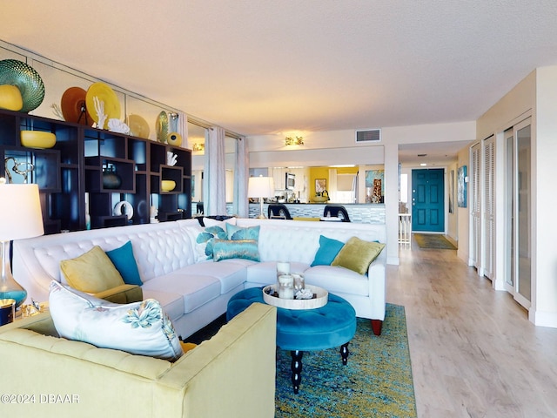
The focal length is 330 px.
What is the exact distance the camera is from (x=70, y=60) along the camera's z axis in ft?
10.3

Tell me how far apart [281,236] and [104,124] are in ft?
7.44

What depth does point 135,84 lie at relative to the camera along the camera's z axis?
3826 mm

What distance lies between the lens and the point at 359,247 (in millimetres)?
3203

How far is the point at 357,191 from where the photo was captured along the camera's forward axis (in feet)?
22.1

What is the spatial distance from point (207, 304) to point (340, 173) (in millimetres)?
4698

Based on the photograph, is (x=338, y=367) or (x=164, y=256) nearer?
(x=338, y=367)

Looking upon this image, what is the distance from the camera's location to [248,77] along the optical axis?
11.7 ft

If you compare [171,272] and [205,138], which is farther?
[205,138]

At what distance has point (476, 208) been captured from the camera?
5.56 meters

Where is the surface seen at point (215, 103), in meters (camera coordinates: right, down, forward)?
(-0.87, -1.46, 4.54)

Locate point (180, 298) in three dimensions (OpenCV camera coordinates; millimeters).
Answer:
(-735, 669, 2463)

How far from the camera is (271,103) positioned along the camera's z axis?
454cm

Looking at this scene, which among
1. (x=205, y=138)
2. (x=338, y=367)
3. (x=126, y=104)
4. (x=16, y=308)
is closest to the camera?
(x=16, y=308)

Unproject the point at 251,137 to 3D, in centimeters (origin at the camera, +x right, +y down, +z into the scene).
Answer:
(-59, -156, 712)

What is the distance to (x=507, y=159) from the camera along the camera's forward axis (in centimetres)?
425

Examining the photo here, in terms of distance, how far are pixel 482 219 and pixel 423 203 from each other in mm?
5747

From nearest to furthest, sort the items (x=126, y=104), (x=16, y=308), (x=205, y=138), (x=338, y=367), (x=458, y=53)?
(x=16, y=308), (x=338, y=367), (x=458, y=53), (x=126, y=104), (x=205, y=138)

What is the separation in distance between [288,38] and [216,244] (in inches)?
85.2

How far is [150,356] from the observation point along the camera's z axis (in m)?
1.00

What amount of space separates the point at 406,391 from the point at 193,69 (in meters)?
3.30

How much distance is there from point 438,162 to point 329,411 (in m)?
8.99

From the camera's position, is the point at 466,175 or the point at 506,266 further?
the point at 466,175
